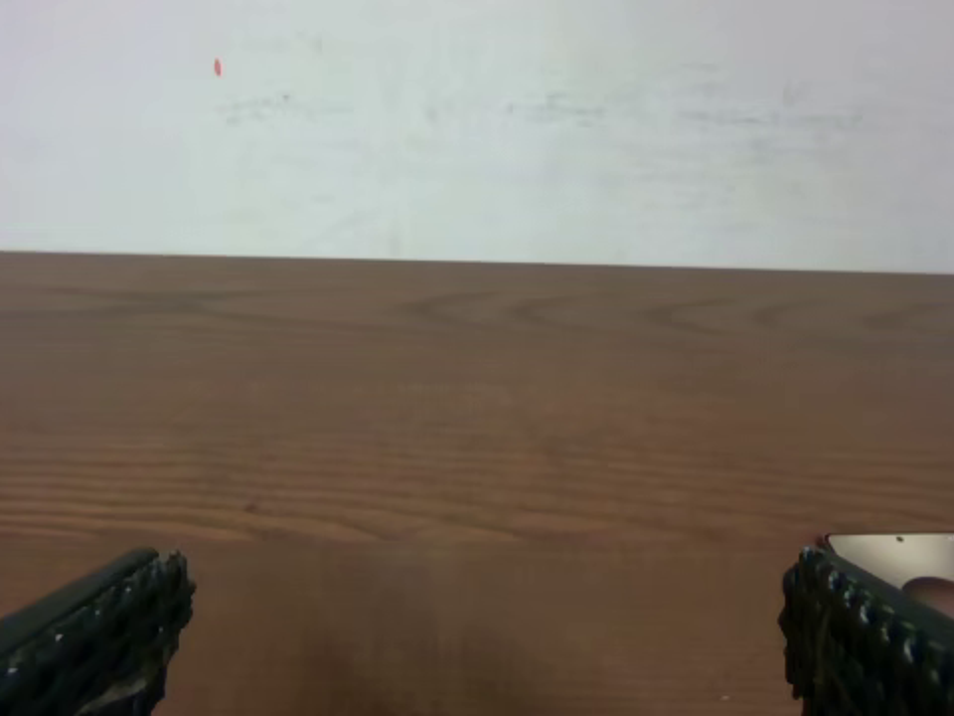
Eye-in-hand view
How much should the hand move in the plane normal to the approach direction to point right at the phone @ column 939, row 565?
Move the gripper 21.8 centimeters to the right and 15.2 centimeters down.
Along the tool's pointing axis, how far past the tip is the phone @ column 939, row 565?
The phone @ column 939, row 565: 16.2 centimeters.
